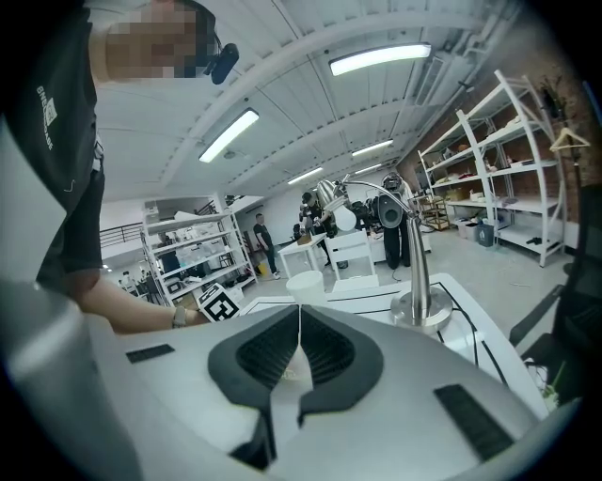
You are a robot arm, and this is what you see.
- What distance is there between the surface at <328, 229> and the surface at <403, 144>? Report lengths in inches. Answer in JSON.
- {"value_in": 176.3}
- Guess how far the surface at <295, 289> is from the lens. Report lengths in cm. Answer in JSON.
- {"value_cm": 20.2}
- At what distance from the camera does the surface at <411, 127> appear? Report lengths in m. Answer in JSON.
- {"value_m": 2.777}
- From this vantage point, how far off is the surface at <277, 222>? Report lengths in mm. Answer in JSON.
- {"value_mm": 5173}
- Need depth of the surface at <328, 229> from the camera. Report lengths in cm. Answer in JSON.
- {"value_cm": 269.2}
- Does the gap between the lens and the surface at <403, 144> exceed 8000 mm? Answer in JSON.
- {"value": false}
